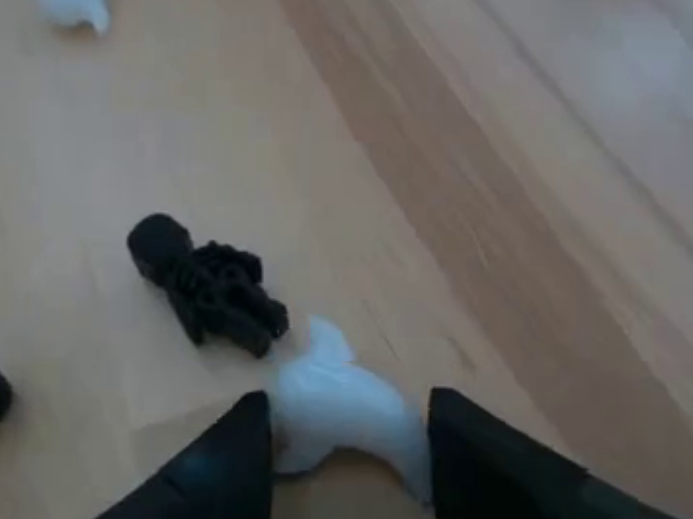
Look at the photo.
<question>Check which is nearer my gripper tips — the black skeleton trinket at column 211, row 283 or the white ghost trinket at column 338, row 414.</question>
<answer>The white ghost trinket is the nearer one.</answer>
